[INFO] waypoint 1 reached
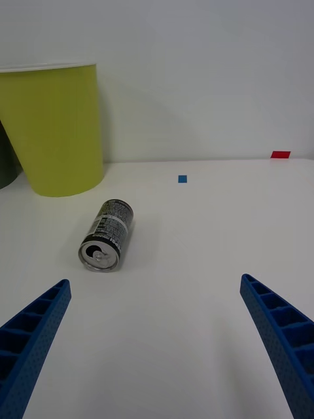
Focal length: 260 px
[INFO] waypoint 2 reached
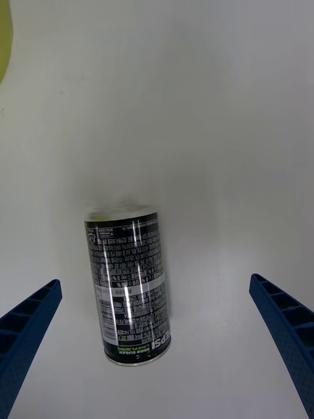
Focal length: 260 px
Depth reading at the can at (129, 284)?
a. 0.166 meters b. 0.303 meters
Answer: a
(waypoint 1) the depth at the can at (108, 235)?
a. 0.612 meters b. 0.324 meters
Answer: b
